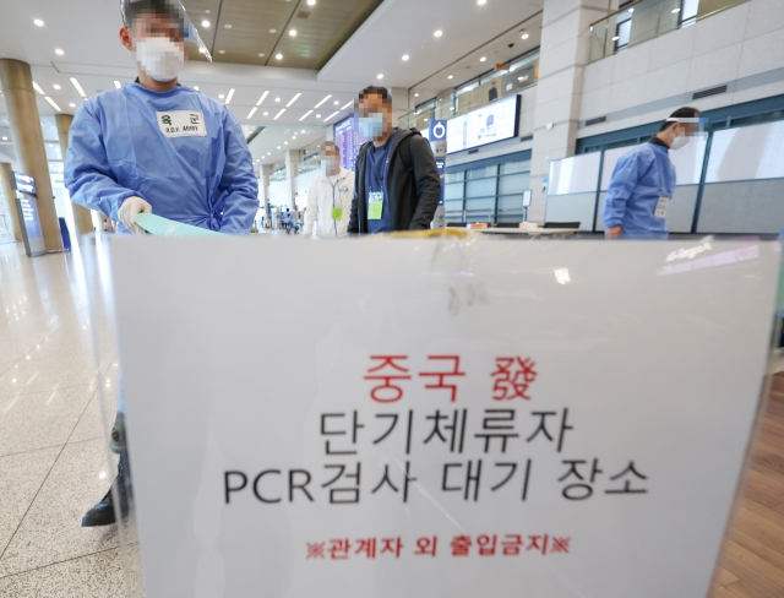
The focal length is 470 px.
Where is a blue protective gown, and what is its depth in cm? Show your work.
Pixel: (161, 159)
Edges: (72, 132), (256, 189)
Size in the image = √((256 - 72)² + (189 - 132)²) = 193 px
Real size ≈ 59.2 cm
Distance = focal length · real size / size in the image = 470 · 59.2 / 193 = 144.2 cm
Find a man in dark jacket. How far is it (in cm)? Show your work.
Pixel: (391, 173)
Edges: (379, 87), (401, 229)
Size in the image = √((401 - 379)² + (229 - 87)²) = 144 px
Real size ≈ 73.5 cm
Distance = focal length · real size / size in the image = 470 · 73.5 / 144 = 239.9 cm
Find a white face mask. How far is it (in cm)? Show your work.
Pixel: (161, 58)
Edges: (137, 42), (180, 71)
Size in the image = √((180 - 137)² + (71 - 42)²) = 52 px
Real size ≈ 15.5 cm
Distance = focal length · real size / size in the image = 470 · 15.5 / 52 = 140.1 cm
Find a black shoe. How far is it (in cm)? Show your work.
Pixel: (108, 503)
Edges: (94, 526), (123, 458)
Size in the image = √((123 - 94)² + (526 - 458)²) = 74 px
Real size ≈ 23.9 cm
Distance = focal length · real size / size in the image = 470 · 23.9 / 74 = 151.8 cm
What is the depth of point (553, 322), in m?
0.908
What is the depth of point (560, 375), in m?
0.920
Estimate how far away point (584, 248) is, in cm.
90.4
